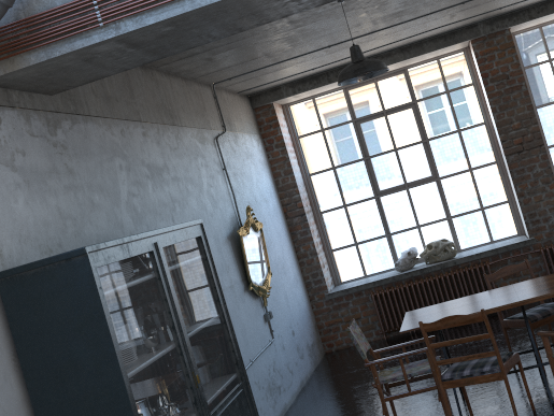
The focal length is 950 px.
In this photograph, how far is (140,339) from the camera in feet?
18.1

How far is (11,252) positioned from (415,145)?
9.51 meters

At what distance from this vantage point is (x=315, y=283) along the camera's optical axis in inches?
544

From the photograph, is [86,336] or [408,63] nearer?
[86,336]

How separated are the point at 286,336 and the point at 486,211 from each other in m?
4.08

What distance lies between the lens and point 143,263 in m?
5.92

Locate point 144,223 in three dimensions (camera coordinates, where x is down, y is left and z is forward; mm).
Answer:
(124, 1096, 7888)

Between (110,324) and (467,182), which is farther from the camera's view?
(467,182)

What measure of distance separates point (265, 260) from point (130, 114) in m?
3.67

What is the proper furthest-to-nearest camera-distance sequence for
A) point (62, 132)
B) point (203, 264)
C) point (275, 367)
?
point (275, 367) > point (203, 264) > point (62, 132)

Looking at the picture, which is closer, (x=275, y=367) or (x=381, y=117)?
(x=275, y=367)

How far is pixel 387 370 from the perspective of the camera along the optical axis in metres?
8.93

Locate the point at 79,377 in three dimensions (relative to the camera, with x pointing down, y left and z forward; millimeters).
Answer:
(903, 1052, 5076)

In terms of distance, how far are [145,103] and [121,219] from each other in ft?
5.95

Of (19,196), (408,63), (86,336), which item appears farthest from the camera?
(408,63)

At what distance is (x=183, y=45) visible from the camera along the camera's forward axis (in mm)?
6339

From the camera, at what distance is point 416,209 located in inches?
562

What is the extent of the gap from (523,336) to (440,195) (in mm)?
3624

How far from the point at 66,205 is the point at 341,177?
8.39 m

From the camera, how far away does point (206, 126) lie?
10828mm

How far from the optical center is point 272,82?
13.0 m

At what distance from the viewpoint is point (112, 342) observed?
503cm

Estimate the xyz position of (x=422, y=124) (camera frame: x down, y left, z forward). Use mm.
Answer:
(-1248, -2156, 14174)
